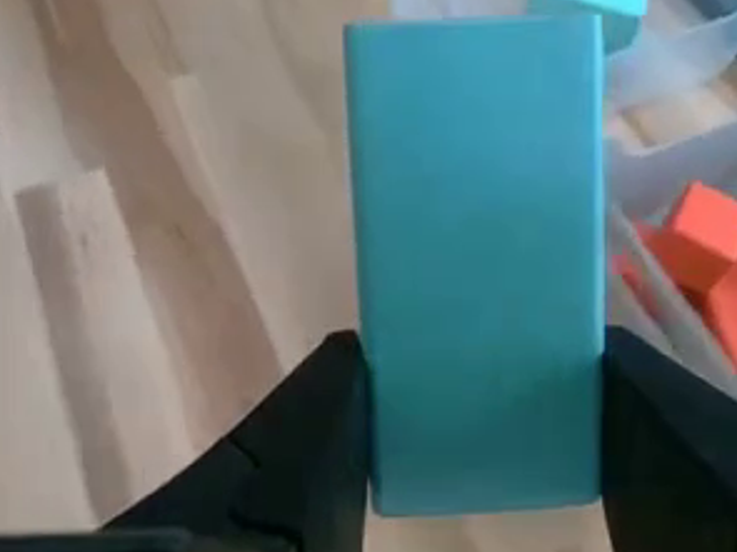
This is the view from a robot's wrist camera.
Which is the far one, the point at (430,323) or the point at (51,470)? That's the point at (51,470).
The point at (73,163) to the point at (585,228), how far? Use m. Roughly 0.360 metres.
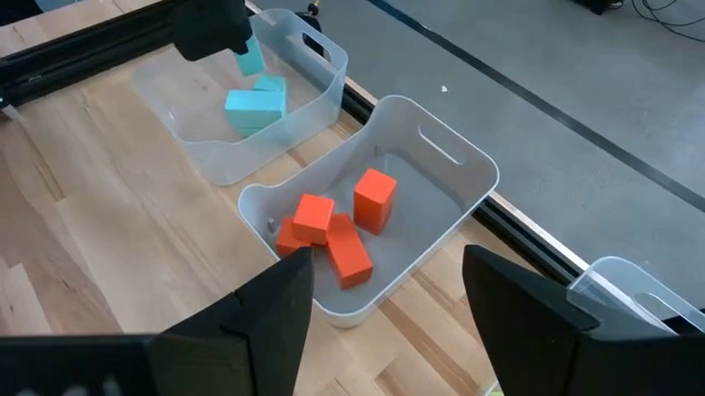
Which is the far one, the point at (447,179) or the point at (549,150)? That's the point at (549,150).
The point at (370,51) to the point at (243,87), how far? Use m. Roughly 1.645 metres.
